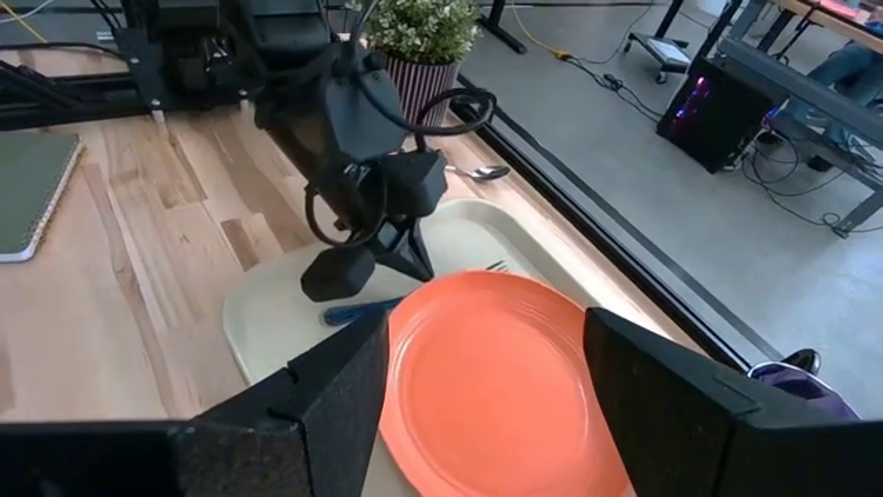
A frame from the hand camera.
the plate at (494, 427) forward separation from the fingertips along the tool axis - 9.2 inches
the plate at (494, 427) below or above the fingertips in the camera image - Below
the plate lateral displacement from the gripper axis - Right by 1.3 inches
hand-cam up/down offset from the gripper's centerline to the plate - Down by 9.6 inches
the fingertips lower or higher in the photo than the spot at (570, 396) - Higher
